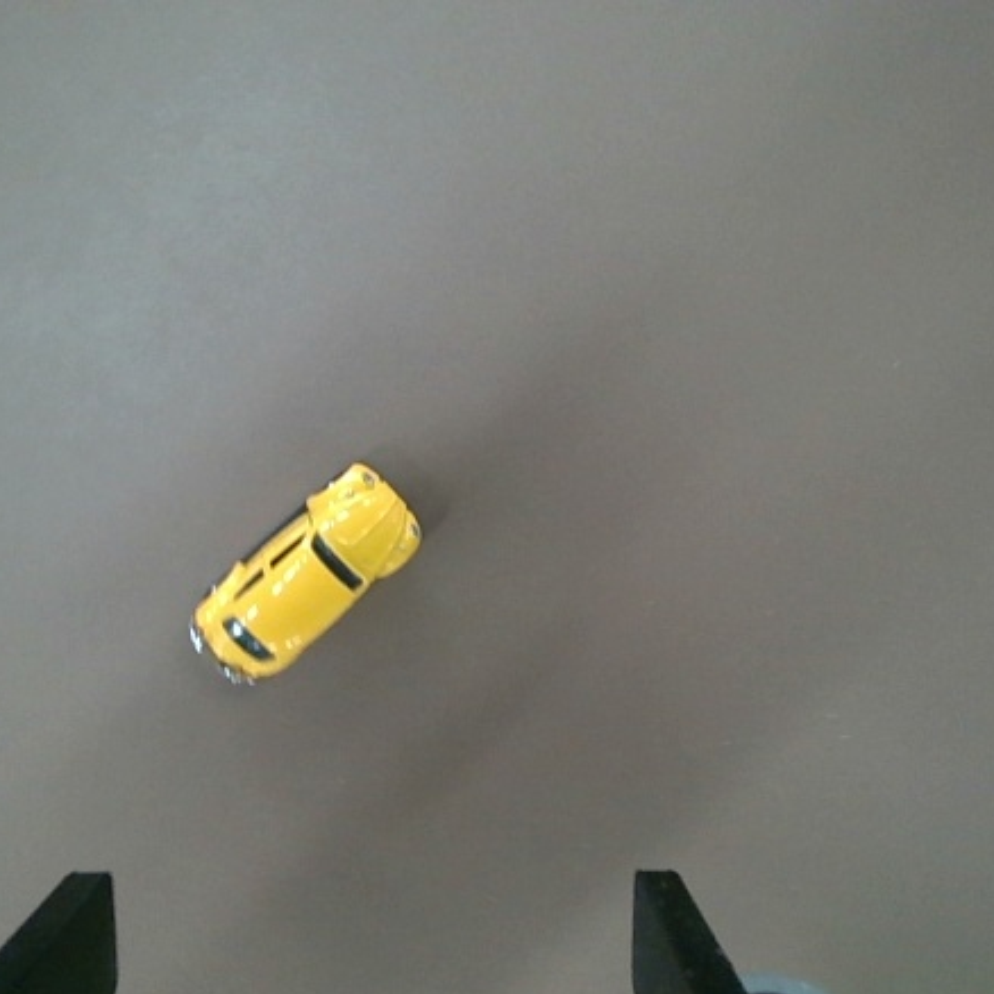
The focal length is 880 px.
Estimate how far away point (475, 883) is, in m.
0.447
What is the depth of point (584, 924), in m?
0.464
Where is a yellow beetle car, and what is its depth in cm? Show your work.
Location: (357, 532)
Endpoints: (213, 657), (397, 495)
Apparent size = sqrt((397 - 213)^2 + (657 - 495)^2) = 245 px
Real size ≈ 10.7 cm
Distance from the camera = focal length * real size / apparent size = 880 * 10.7 / 245 = 38.4 cm
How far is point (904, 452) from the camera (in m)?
0.433
